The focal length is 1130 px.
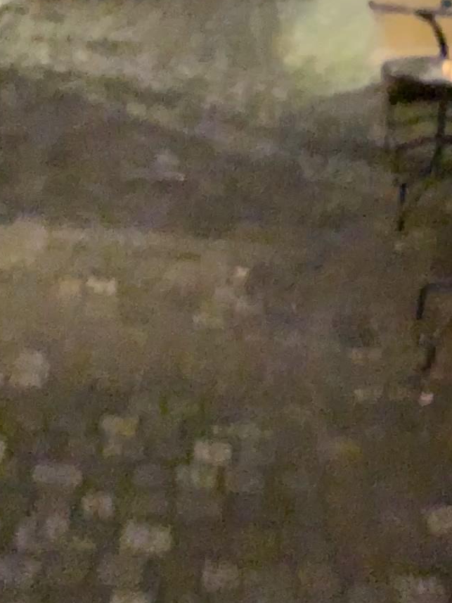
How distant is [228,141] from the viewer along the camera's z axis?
183 inches

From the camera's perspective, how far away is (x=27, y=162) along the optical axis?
4.23m

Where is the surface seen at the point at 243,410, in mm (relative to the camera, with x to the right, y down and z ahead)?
(42, 253, 2640)

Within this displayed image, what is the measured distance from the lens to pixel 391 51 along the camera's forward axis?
181 inches

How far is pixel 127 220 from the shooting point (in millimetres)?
3725

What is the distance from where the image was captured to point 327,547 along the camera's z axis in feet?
7.10

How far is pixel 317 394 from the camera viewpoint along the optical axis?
272 centimetres

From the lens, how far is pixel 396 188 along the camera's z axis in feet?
13.6

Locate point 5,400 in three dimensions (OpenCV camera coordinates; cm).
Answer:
(-49, 22, 260)

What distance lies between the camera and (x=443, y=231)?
3.74 metres

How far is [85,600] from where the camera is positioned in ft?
6.52

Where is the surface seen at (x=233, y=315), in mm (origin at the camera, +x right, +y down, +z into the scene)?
(20, 38, 3102)
